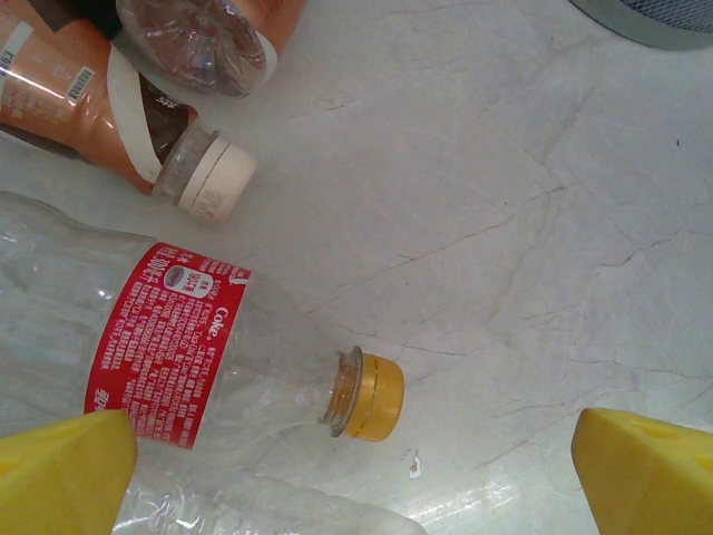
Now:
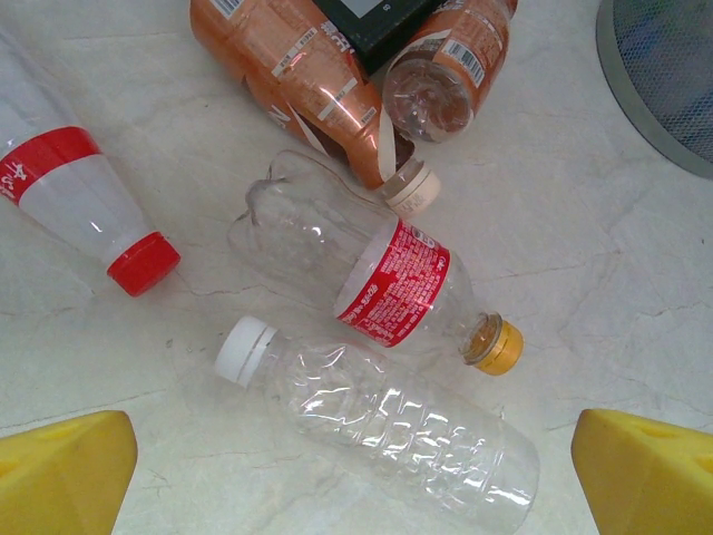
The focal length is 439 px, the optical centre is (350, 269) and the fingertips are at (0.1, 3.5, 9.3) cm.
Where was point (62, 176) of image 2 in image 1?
out of view
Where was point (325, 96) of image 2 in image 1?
out of view
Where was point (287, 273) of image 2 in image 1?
out of view
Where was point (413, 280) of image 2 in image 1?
[166, 367]
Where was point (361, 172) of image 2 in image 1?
[117, 173]
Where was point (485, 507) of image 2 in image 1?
out of view
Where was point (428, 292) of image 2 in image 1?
[197, 381]
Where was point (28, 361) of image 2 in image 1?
out of view
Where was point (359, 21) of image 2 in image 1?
out of view
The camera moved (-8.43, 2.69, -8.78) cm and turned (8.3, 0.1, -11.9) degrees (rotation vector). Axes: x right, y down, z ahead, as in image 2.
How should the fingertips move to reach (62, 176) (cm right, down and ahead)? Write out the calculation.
In image 1: out of view, so can't triangulate
Depth ≈ 18.5 cm
Right of the camera ≈ -12.3 cm
Down from the camera ≈ -3.9 cm
Offset = (right, down, depth) - fingertips = (-12.3, -3.9, 18.5) - (0.1, 3.5, 9.3) = (-12.4, -7.4, 9.2) cm
Between the fingers? no
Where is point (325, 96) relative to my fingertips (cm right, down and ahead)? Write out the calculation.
In image 1: out of view, so can't triangulate
Depth ≈ 22.4 cm
Right of the camera = (x - centre x) · depth / focal length = (325 - 350) · 22.4 / 439 = -1.3 cm
Down from the camera = (y - centre y) · depth / focal length = (96 - 269) · 22.4 / 439 = -8.8 cm
Offset = (right, down, depth) - fingertips = (-1.3, -8.8, 22.4) - (0.1, 3.5, 9.3) = (-1.4, -12.3, 13.1) cm
Between the fingers? no
